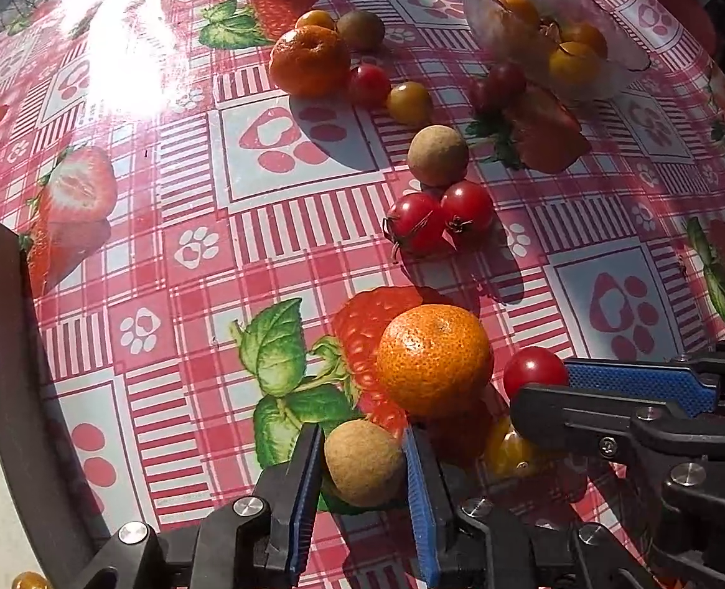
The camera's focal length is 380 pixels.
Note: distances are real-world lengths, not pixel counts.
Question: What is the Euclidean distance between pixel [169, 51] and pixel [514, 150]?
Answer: 21.5 cm

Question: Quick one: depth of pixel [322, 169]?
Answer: 16.0 cm

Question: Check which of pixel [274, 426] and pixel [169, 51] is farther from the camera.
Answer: pixel [169, 51]

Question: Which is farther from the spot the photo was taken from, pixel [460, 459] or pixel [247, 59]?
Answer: pixel [247, 59]

